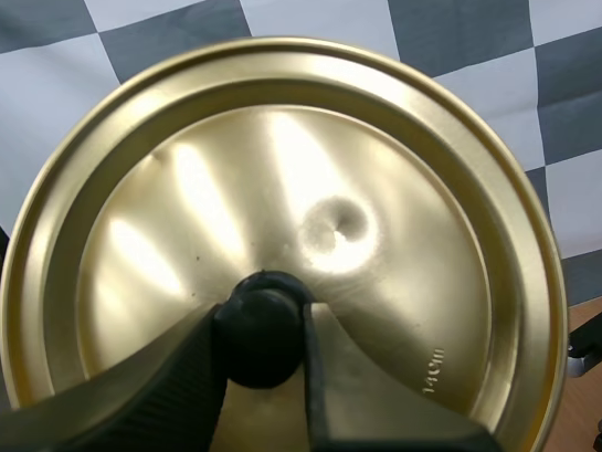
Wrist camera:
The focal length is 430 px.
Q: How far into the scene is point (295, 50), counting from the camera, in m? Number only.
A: 0.148
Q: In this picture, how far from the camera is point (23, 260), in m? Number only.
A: 0.152
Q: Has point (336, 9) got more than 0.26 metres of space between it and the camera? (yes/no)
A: yes
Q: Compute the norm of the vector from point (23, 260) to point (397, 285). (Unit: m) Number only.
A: 0.131
